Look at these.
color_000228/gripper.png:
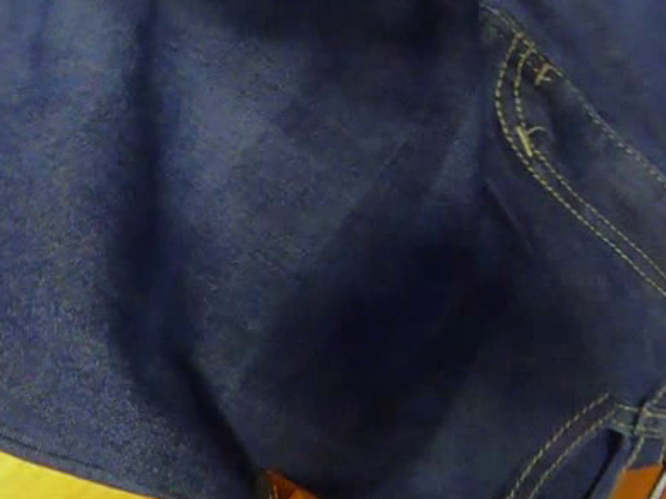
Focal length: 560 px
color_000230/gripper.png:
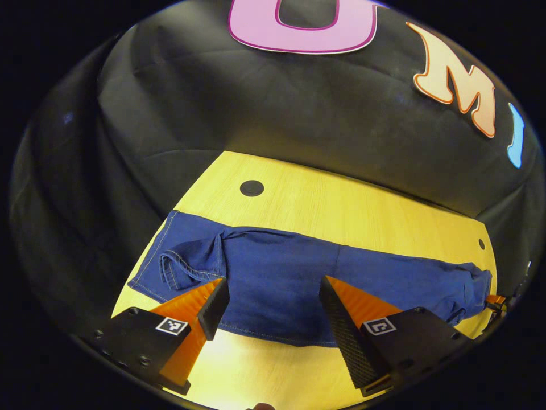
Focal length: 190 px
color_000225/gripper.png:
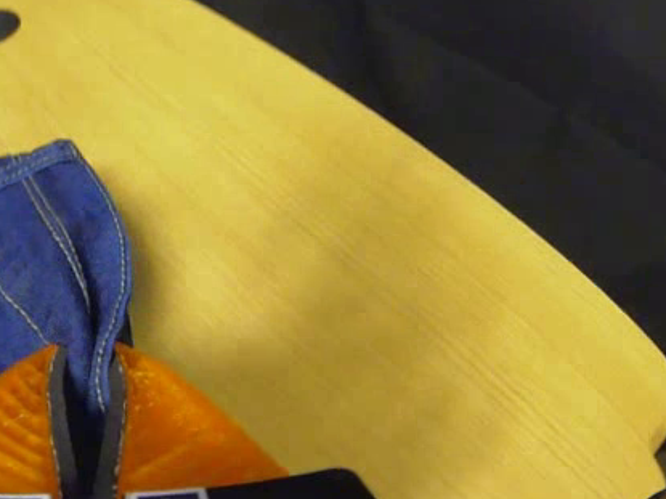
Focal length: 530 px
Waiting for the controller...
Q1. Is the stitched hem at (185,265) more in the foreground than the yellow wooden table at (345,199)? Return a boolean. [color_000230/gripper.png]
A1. true

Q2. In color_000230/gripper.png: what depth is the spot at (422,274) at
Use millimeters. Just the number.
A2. 243

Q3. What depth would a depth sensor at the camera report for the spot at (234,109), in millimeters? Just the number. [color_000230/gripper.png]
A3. 339

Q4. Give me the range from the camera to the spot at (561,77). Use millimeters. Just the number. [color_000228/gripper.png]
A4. 143

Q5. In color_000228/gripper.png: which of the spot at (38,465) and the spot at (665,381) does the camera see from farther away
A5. spot at (665,381)

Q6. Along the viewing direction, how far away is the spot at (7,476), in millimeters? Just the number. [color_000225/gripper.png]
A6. 75

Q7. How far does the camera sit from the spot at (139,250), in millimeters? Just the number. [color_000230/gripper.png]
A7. 584

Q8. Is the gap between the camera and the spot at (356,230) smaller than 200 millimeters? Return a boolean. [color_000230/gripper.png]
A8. false

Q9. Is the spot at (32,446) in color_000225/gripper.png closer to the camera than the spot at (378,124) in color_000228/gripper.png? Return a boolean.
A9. true

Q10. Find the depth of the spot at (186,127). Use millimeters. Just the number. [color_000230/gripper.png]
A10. 407

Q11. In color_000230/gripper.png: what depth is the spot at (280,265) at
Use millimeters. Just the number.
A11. 261

